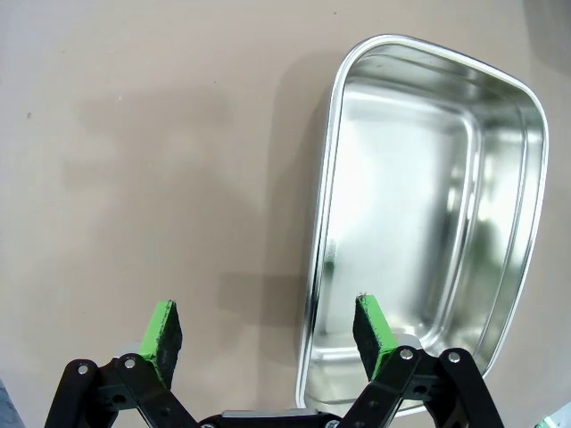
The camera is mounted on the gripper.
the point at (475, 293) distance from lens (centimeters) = 17.7
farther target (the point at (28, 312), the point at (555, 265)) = point at (555, 265)
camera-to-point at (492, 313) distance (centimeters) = 16.1
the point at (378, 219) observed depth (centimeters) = 17.8
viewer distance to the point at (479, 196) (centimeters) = 17.6
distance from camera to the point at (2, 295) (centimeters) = 15.5
